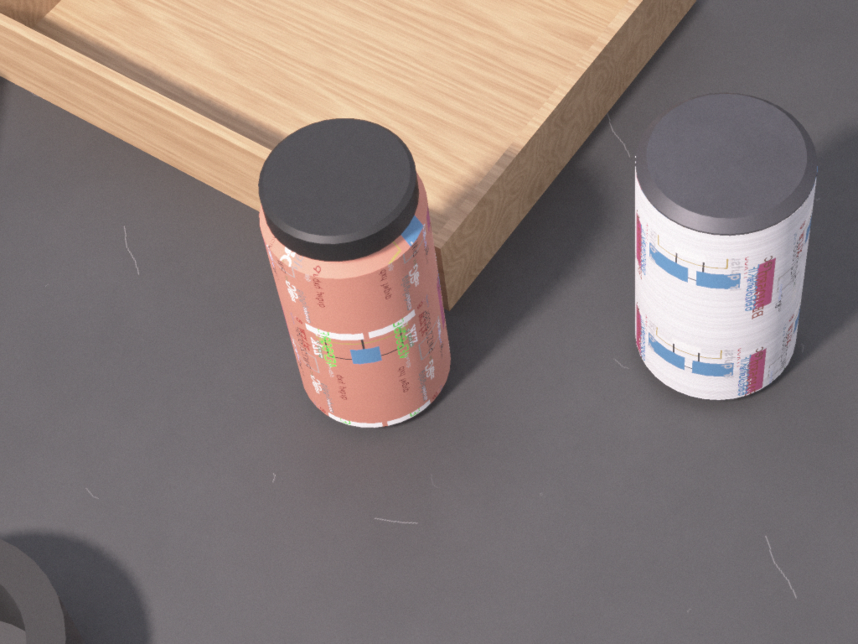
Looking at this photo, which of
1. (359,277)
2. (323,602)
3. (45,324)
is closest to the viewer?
(359,277)

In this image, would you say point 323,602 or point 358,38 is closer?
point 323,602

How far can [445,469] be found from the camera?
773mm

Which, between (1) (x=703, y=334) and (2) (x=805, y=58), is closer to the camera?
(1) (x=703, y=334)

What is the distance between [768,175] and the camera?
0.688 m

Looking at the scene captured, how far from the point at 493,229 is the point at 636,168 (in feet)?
0.418

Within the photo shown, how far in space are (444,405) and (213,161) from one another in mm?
157

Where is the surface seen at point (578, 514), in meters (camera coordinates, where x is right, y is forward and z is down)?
(0.059, 0.756, 0.076)

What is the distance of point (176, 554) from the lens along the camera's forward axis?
0.762 m

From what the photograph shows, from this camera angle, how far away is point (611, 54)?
841mm

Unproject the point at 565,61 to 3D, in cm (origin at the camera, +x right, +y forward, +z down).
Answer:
(6.4, 88.4, -12.1)

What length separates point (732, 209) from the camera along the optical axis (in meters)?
0.681

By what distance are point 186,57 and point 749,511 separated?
1.151ft

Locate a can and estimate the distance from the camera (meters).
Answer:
(721,243), 0.685 meters

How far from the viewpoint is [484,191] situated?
0.792 meters

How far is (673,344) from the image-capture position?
2.465ft

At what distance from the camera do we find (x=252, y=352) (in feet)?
2.667

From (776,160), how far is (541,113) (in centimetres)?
14.7
